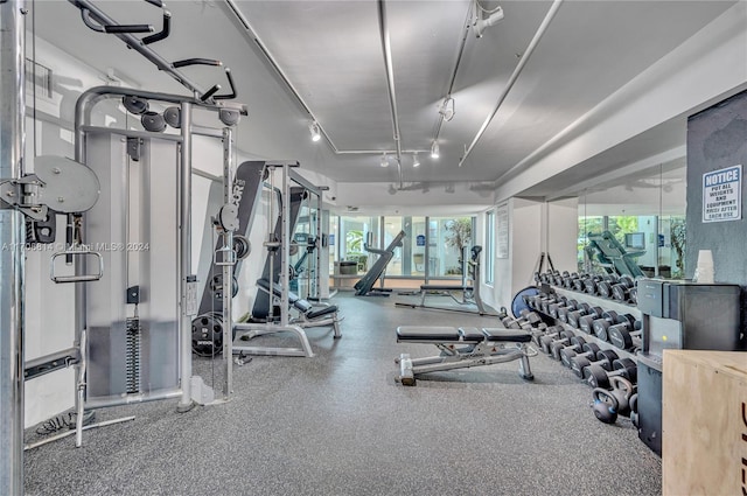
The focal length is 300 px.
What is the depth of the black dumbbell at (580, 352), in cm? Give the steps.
Edges: (560, 361), (595, 344)
Actual span ≈ 38.1 cm
Span in the image = √((595 - 560)² + (361 - 344)²) = 39 px
Depth = focal length · actual span / span in the image = 300 · 38.1 / 39 = 293.1 cm
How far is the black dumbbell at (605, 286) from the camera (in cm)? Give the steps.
Edges: (604, 275), (604, 297)
Actual span ≈ 25.5 cm
Span in the image = 297 - 275 = 22 px
Depth = focal length · actual span / span in the image = 300 · 25.5 / 22 = 347.7 cm
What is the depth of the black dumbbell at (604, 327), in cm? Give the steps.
Edges: (611, 310), (597, 337)
Actual span ≈ 30.5 cm
Span in the image = √((611 - 597)² + (337 - 310)²) = 30 px
Depth = focal length · actual span / span in the image = 300 · 30.5 / 30 = 305.0 cm
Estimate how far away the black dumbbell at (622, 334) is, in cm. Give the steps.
Edges: (607, 336), (640, 336)
Actual span ≈ 29.4 cm
Span in the image = 640 - 607 = 33 px
Depth = focal length · actual span / span in the image = 300 · 29.4 / 33 = 267.3 cm
